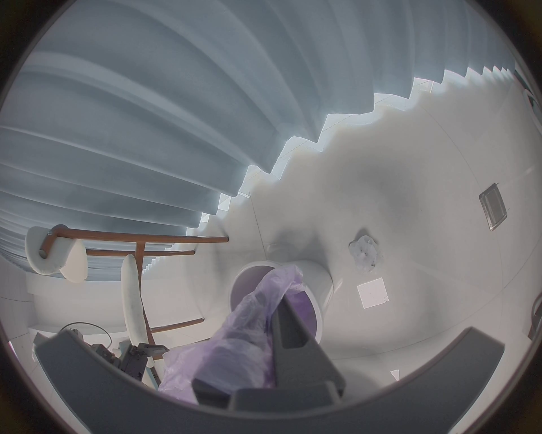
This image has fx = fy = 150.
The point at x=287, y=115 sits 15.4 inches from the camera.
The point at x=221, y=180 sits 21.9 inches from the camera.
The point at x=325, y=344 sits 14.8 inches from the camera.
The point at x=237, y=212 sits 26.6 inches from the camera.
The point at x=349, y=253 sits 15.6 inches from the camera.
